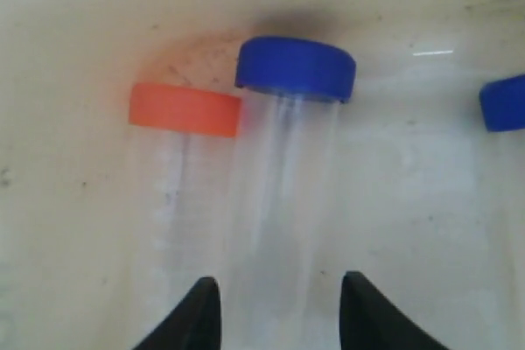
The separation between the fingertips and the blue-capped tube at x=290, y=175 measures 4.3cm.
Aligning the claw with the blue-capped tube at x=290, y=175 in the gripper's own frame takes 0.5cm right and 2.7cm up.
